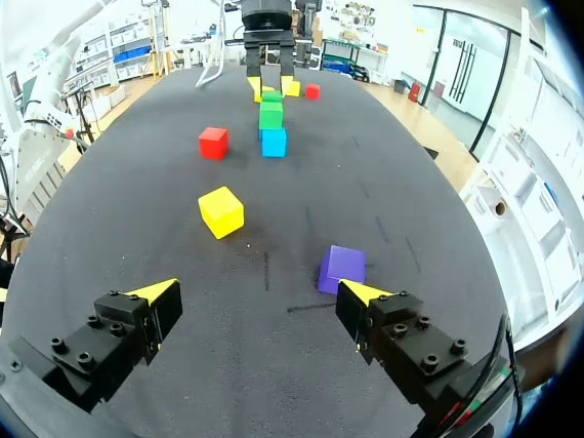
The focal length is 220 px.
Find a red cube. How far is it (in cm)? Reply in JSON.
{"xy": [213, 140], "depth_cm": 25.8}
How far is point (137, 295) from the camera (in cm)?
7.2
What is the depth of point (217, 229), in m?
0.186
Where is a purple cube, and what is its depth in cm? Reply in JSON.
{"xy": [343, 263], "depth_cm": 15.1}
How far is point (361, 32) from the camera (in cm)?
258.7
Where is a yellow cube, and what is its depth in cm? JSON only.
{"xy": [222, 211], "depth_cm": 18.0}
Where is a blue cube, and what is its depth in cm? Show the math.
Pixel: (275, 137)
Opposite edges: (273, 129), (273, 156)
Size in the image = 156 − 129 = 27 px
Actual size ≈ 3.5 cm
Depth = focal length × actual size / size in the image = 220 × 3.5 / 27 = 28.5 cm
